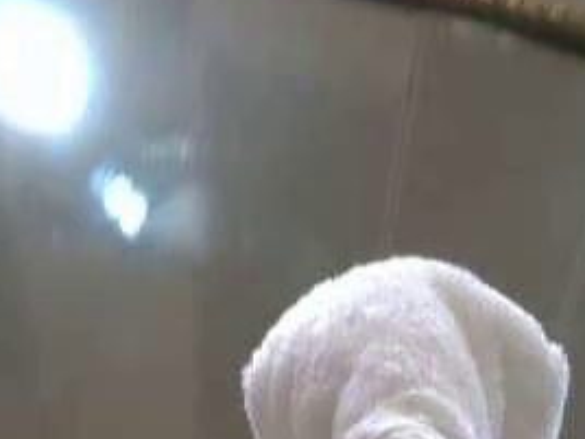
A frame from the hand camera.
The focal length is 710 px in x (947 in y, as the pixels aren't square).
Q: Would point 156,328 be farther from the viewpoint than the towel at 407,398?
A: Yes
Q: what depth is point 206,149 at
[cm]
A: 91.1cm
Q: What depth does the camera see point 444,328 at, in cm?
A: 20.2cm
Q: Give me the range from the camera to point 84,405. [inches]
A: 44.2in
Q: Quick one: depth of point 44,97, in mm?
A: 928mm
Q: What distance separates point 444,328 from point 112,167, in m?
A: 0.796m
